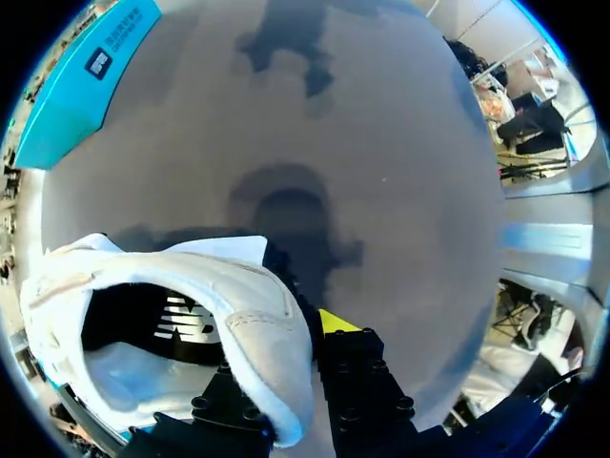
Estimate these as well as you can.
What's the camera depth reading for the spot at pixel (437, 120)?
19.3 cm

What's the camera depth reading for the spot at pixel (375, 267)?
19.4 cm

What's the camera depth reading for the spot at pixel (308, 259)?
18.9 cm

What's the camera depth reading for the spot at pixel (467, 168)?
19.9 cm

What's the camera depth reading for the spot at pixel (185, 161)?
17.6 cm

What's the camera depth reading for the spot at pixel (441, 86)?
19.2 cm

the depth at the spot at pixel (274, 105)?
18.0 cm

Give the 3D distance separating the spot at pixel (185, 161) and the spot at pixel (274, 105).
11.1 cm

